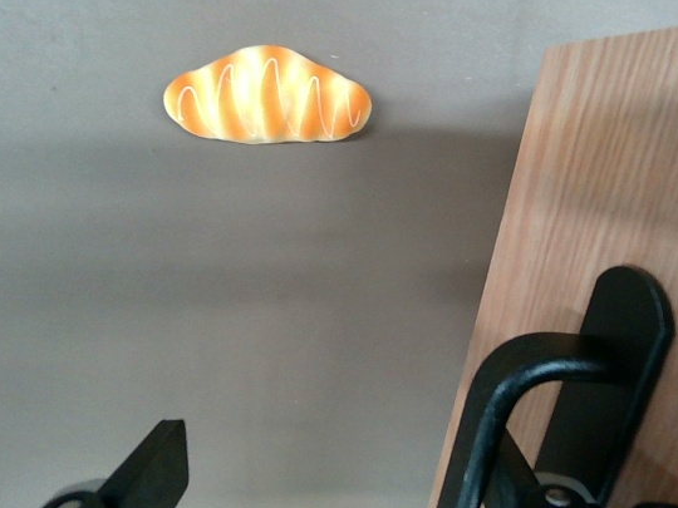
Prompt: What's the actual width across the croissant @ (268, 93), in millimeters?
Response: 61 millimeters

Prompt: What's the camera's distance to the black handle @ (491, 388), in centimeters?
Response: 12.7 centimeters

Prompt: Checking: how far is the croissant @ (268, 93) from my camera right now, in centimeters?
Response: 30.7 centimeters

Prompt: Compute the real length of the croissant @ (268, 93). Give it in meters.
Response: 0.135 meters

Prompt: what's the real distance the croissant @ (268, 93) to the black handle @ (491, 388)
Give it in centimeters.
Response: 24.3 centimeters

